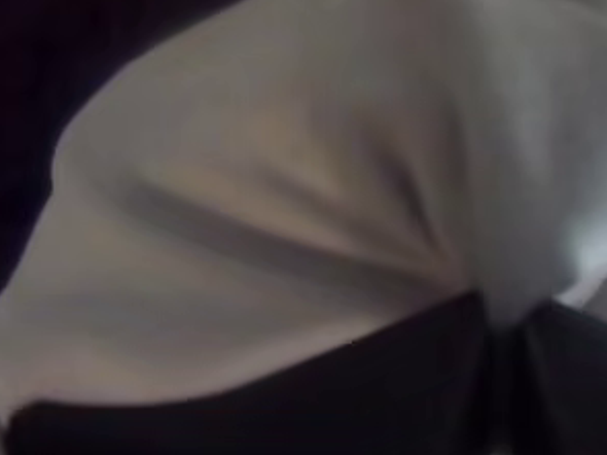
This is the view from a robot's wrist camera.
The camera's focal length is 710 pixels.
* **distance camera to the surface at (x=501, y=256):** 10.1 centimeters
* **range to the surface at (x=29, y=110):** 27.3 centimeters
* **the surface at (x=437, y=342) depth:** 7.7 centimeters
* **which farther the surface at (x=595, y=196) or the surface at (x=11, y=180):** The surface at (x=11, y=180)
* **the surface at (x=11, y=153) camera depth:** 27.3 centimeters
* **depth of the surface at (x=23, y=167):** 27.0 centimeters
